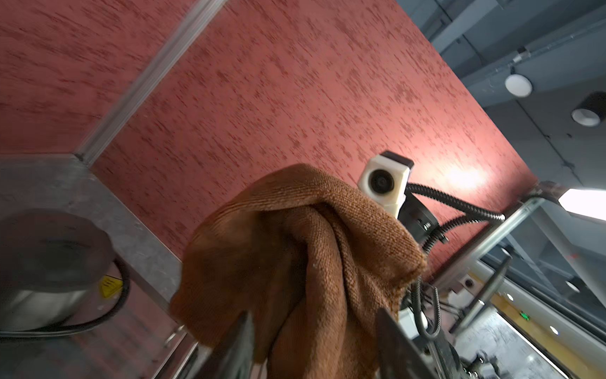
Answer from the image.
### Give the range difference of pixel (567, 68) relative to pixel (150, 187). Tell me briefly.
The depth gap between pixel (150, 187) and the farther pixel (567, 68) is 103.5 cm.

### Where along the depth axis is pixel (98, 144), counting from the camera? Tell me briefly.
The z-distance from the camera to pixel (98, 144) is 73.5 cm.

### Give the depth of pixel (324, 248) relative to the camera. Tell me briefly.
Looking through the camera, pixel (324, 248) is about 11.7 cm away.

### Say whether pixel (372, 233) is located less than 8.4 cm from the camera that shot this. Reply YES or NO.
NO

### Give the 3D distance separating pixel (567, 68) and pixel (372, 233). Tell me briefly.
The distance from pixel (567, 68) to pixel (372, 233) is 285.7 cm.

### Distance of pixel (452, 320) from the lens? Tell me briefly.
In camera coordinates, pixel (452, 320) has a depth of 57.7 cm.

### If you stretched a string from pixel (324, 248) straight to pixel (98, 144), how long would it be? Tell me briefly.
The direct distance between pixel (324, 248) and pixel (98, 144) works out to 88.8 cm.

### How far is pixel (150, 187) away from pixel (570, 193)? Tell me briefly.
Pixel (570, 193) lies at a distance from pixel (150, 187) of about 117.0 cm.

